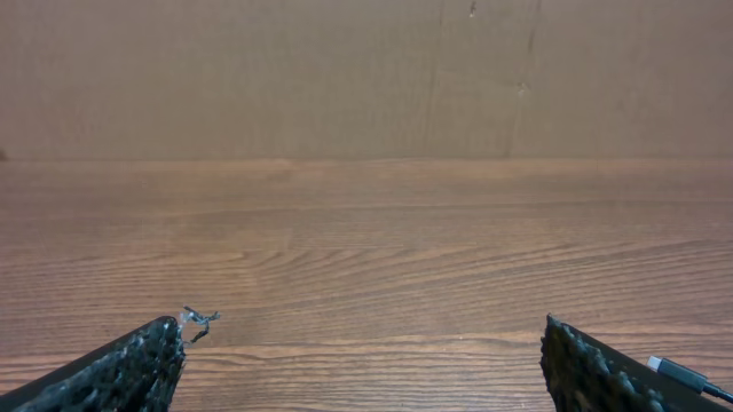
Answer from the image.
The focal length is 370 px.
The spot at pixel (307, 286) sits 353 mm from the camera.
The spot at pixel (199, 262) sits 380 mm from the camera.
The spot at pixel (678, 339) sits 309 mm from the camera.
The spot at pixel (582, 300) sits 346 mm from the camera.
